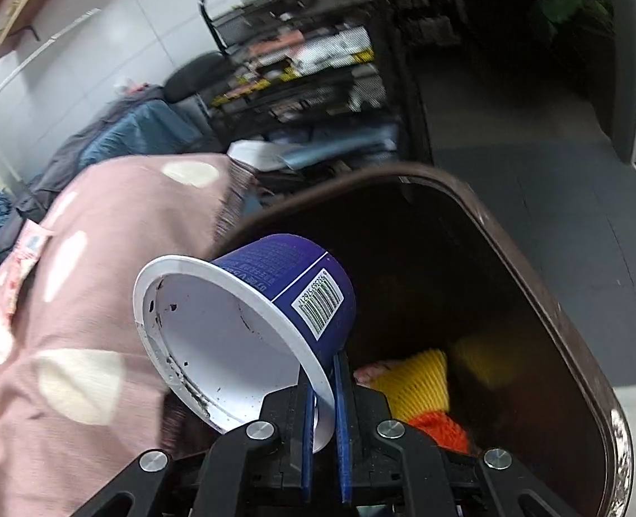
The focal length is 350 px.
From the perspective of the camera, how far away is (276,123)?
573mm

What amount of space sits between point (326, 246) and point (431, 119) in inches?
63.94

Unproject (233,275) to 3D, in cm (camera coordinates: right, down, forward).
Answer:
(-2.5, 0.5, 10.1)

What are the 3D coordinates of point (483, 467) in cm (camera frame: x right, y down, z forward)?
(3.7, 4.6, 5.9)

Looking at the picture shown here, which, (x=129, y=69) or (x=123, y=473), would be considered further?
(x=129, y=69)

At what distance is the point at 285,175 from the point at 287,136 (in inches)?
6.74

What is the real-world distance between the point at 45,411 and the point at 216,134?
567 mm

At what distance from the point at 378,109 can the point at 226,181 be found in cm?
27.5

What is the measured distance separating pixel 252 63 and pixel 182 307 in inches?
22.09

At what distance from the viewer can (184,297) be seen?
0.440ft

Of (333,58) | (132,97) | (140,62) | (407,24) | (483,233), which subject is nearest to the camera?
(483,233)

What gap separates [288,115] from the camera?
543 mm

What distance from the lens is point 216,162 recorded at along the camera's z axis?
16.45 inches

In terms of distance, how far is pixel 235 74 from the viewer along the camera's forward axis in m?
0.603

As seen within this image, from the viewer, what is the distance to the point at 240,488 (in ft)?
0.190

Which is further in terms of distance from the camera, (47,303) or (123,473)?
(47,303)

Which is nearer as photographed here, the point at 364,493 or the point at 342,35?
the point at 364,493

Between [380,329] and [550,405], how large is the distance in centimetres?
24.2

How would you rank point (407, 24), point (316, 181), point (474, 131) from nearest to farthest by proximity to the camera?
point (316, 181) < point (474, 131) < point (407, 24)

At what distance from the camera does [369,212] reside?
0.922 feet

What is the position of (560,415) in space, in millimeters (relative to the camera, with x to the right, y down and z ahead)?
(132, 84, 138)

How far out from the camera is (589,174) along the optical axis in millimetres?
1006

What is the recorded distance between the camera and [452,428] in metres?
0.289
